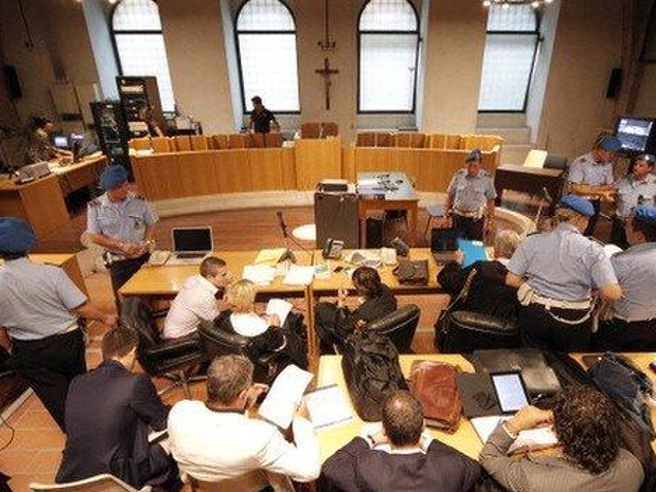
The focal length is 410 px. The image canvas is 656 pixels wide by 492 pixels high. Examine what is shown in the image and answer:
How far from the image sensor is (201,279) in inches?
125

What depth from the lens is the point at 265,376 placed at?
2.89 m

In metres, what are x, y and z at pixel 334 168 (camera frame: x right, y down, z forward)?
(0.14, -1.45, 7.79)

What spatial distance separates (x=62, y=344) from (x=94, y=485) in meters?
1.24

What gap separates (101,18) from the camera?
10.5 m

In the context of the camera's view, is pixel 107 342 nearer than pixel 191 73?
Yes

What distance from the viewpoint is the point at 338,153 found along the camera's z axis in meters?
7.70

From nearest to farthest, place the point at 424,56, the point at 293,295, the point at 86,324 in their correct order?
the point at 293,295 < the point at 86,324 < the point at 424,56

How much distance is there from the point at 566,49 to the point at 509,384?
32.3 ft

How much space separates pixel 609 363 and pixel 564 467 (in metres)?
0.94

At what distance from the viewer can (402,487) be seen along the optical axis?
5.00 feet

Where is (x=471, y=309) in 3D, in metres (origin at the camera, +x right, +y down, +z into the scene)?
(1.12, 0.49, 3.13)

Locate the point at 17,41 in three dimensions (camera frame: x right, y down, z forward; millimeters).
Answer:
(-6845, -4546, 9774)

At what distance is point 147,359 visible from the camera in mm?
3106

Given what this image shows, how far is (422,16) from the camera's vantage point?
31.7 feet

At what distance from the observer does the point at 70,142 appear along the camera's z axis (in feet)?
29.5

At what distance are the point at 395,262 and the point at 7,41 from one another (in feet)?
35.1

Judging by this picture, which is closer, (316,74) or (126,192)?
(126,192)

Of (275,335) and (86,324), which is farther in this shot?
(86,324)

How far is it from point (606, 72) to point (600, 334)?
889 centimetres

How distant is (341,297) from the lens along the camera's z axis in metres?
3.41

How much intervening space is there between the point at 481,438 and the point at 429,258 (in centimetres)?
216

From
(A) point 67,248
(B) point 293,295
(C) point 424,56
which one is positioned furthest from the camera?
(C) point 424,56
